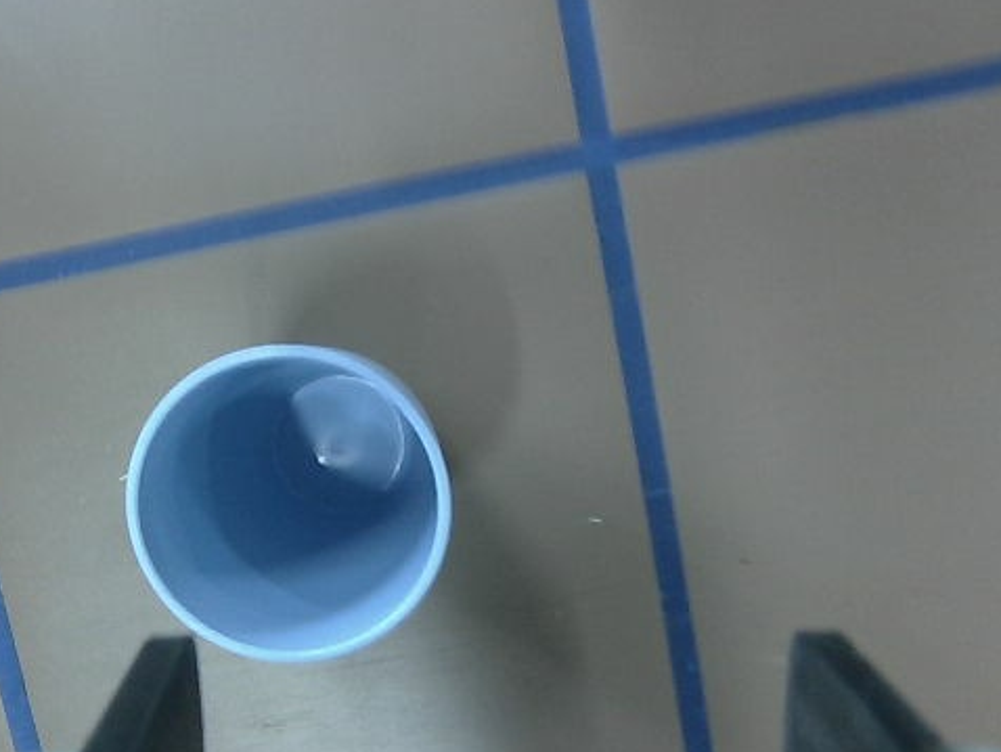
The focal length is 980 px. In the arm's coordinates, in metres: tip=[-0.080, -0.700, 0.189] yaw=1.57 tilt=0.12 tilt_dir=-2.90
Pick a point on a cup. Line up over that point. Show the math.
Cup: pixel (290, 484)
Spot straight below the gripper: (482, 486)
Gap right in the picture: about -0.067 m
Gap up in the picture: about 0.002 m
Picture right, in the arm's axes = (cos(yaw), sin(yaw)) = (cos(1.57), sin(1.57)) = (0.001, 1.000)
Picture up, in the arm's axes = (-sin(yaw), cos(yaw)) = (-1.000, 0.001)
Move = gap right * picture right + gap up * picture up = -0.067 * (0.001, 1.000) + 0.002 * (-1.000, 0.001) = (-0.002, -0.067) m
Target = tip + move = (-0.080, -0.700) + (-0.002, -0.067) = (-0.082, -0.767) m
Length of the move = sqrt((-0.002)^2 + (-0.067)^2) = 0.067 m
Already lined up (within 0.02 m)? 0.067 >= 0.02, so no
